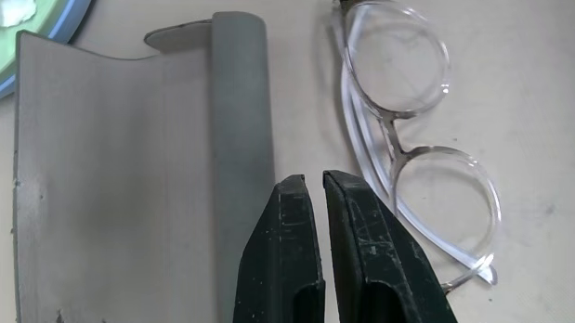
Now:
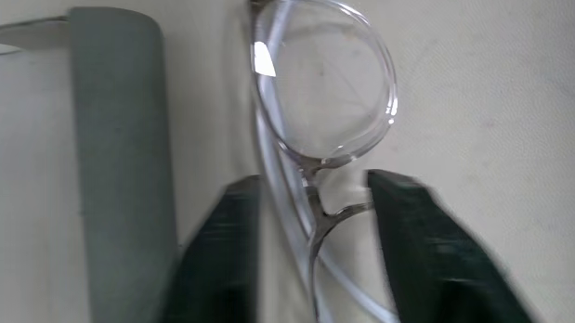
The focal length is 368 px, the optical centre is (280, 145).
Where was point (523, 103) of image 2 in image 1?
[551, 74]
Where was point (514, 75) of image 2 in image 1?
[541, 53]
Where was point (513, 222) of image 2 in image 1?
[551, 167]
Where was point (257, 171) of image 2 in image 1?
[340, 134]
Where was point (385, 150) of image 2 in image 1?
[441, 114]
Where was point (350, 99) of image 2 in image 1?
[412, 77]
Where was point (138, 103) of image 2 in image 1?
[256, 80]
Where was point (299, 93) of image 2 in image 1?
[372, 75]
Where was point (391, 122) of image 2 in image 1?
[446, 91]
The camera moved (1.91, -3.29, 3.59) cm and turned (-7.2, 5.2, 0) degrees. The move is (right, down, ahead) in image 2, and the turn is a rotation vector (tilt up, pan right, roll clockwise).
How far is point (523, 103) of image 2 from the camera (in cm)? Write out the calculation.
Same point in image 1: (551, 74)
Lens distortion: small
Without the rotation = (551, 74) rotated by (7.2, -5.2, 0) degrees = (510, 30)
Shift in y = 30 - 103 = -73 px
Pixels from centre = 30 - 145 = -115 px
Depth = (focal length * move down - pixels from centre * move ahead) / shift = (368 * (-3.29) - (-115) * 3.59) / (-73) = (-1210.72 - (-412.85)) / (-73) = -797.87 / (-73) = 10.9 cm
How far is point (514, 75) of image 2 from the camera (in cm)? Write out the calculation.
Same point in image 1: (541, 53)
Lens distortion: small
Without the rotation = (541, 53) rotated by (7.2, -5.2, 0) degrees = (503, 9)
Shift in y = 9 - 75 = -66 px
Pixels from centre = 9 - 145 = -136 px
Depth = (focal length * move down - pixels from centre * move ahead) / shift = (368 * (-3.29) - (-136) * 3.59) / (-66) = (-1210.72 - (-488.24)) / (-66) = -722.48 / (-66) = 10.9 cm
